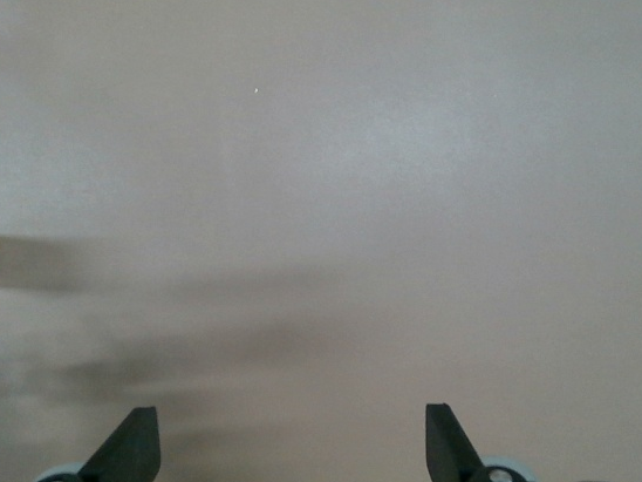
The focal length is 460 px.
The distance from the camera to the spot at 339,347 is 63.4 centimetres.
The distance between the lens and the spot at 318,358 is 63.7 centimetres.
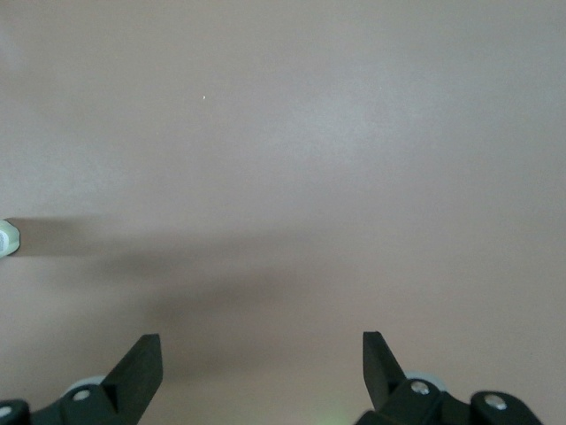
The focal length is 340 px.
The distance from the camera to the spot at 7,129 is 62.8 centimetres.
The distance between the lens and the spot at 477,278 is 63.9 centimetres.
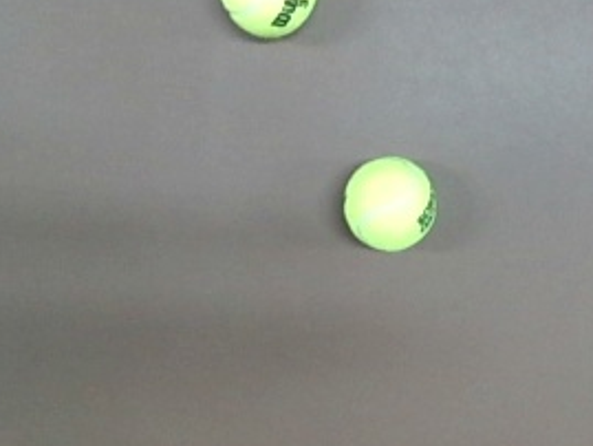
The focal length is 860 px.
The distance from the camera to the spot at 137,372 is 69.1 centimetres.
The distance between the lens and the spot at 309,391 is 68.0 centimetres.
